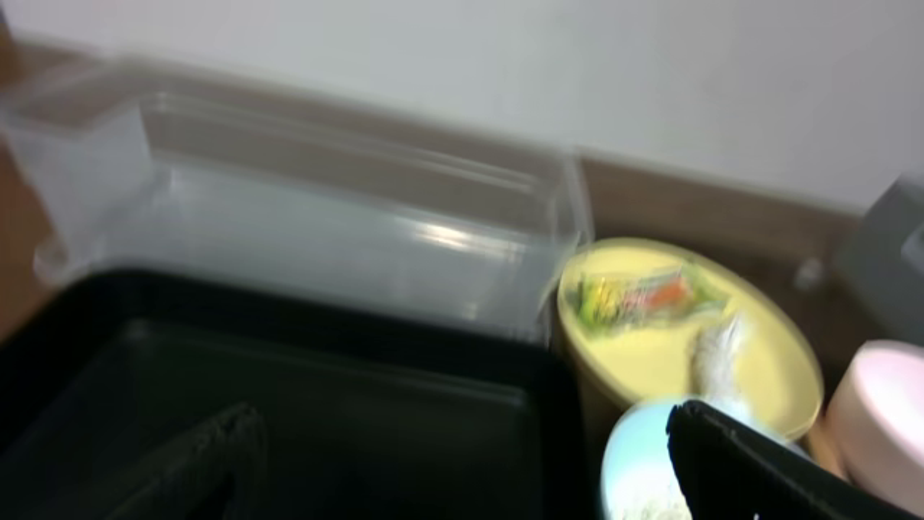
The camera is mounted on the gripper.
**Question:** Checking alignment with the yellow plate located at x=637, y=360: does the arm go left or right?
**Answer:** right

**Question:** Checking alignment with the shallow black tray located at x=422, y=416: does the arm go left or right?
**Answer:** left

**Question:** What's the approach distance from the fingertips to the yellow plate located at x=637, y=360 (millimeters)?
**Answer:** 194

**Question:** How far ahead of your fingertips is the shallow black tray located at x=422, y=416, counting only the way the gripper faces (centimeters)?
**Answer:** 12.7

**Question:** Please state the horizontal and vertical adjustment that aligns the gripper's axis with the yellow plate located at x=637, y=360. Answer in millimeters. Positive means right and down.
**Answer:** [121, 135]

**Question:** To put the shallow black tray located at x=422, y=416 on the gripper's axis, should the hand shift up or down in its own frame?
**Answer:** down

